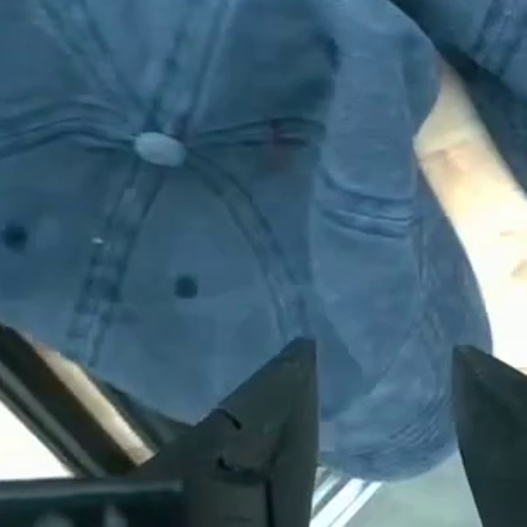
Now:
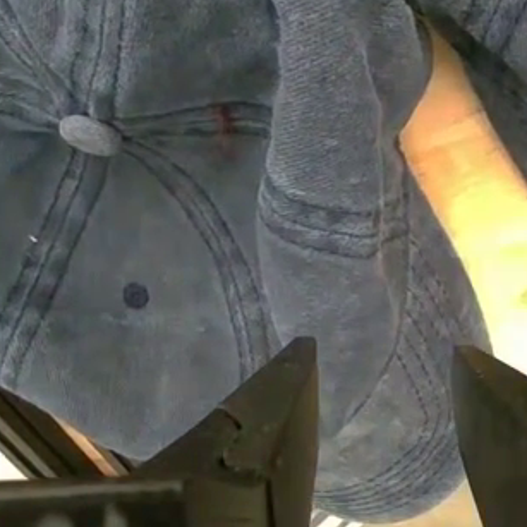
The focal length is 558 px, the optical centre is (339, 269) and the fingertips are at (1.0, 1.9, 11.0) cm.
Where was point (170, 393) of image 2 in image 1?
[219, 364]
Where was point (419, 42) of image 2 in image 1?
[435, 69]
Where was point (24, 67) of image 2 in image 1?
[106, 94]
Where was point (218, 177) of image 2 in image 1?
[260, 181]
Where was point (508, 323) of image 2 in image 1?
[502, 291]
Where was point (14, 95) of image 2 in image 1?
[92, 117]
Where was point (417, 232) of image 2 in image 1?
[428, 220]
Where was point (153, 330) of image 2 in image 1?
[203, 313]
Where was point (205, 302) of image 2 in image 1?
[248, 288]
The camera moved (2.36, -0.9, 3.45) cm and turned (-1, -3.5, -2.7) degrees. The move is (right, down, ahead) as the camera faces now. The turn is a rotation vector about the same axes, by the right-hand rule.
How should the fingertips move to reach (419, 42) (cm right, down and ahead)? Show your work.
Same point in image 1: (435, 69)
Lens distortion: small
Corrected for the turn = (435, 69) rotated by (1, 3.5, 2.7) degrees = (481, 61)
Shift in x = 481 - 419 = 62 px
Pixels from centre = 481 - 339 = 142 px
Depth = (focal length · move right - pixels from centre · move ahead) / shift = (558 · 2.36 - 142 · 3.45) / 62 = (1316.88 - 489.9) / 62 = 826.98 / 62 = 13.3 cm
Right of the camera = (x - centre x) · depth / focal length = (419 - 339) · 13.3 / 558 = 1.9 cm
Down from the camera = (y - centre y) · depth / focal length = (42 - 269) · 13.3 / 558 = -5.4 cm
From the fingertips = (right, down, depth) - fingertips = (1.9, -5.4, 13.3) - (1.0, 1.9, 11.0) = (0.9, -7.3, 2.3) cm
Is that point where the fingertips would close? no
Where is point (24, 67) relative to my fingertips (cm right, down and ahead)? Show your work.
Same point in image 1: (106, 94)
Lens distortion: small
Corrected for the turn = (106, 94) rotated by (1, 3.5, 2.7) degrees = (152, 78)
Shift in x = 152 - 24 = 128 px
Pixels from centre = 152 - 339 = -187 px
Depth = (focal length · move right - pixels from centre · move ahead) / shift = (558 · 2.36 - (-187) · 3.45) / 128 = (1316.88 - (-645.15)) / 128 = 1962.03 / 128 = 15.3 cm
Right of the camera = (x - centre x) · depth / focal length = (24 - 339) · 15.3 / 558 = -8.6 cm
Down from the camera = (y - centre y) · depth / focal length = (67 - 269) · 15.3 / 558 = -5.5 cm
From the fingertips = (right, down, depth) - fingertips = (-8.6, -5.5, 15.3) - (1.0, 1.9, 11.0) = (-9.6, -7.4, 4.3) cm
Is that point where the fingertips would close? no
